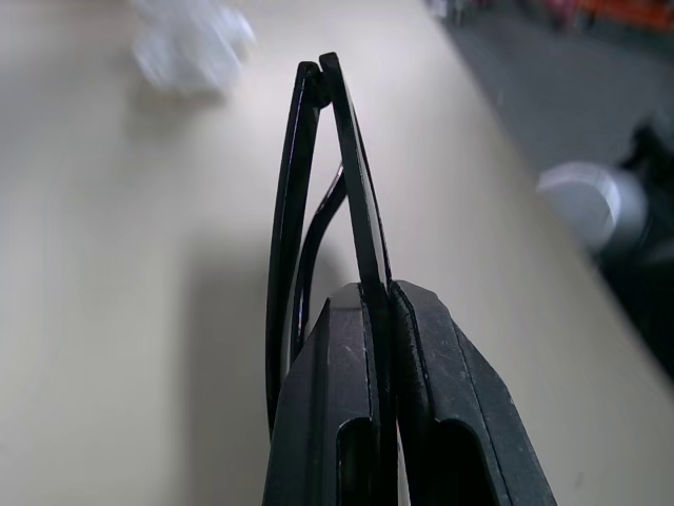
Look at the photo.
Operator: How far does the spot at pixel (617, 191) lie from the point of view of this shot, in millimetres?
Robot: about 343 millimetres
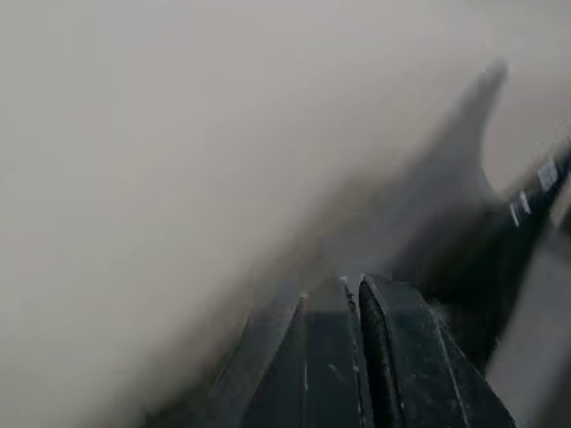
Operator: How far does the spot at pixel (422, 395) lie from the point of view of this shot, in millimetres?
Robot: about 63 millimetres
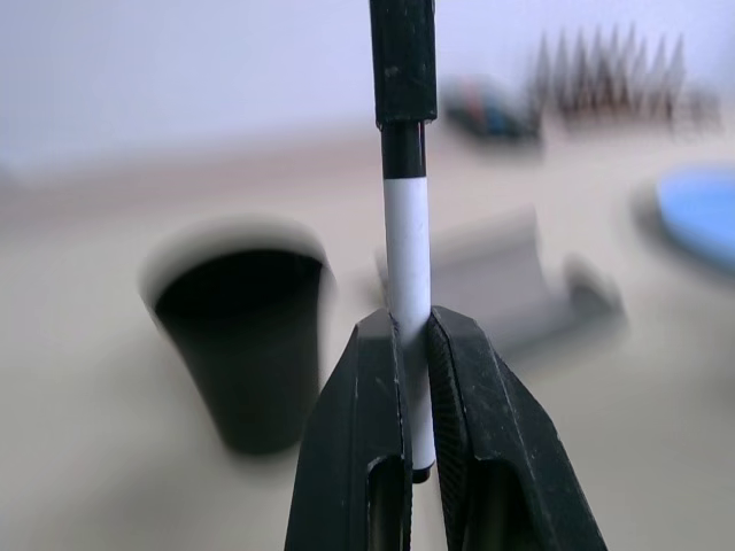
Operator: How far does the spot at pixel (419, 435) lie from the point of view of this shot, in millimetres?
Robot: about 97 millimetres
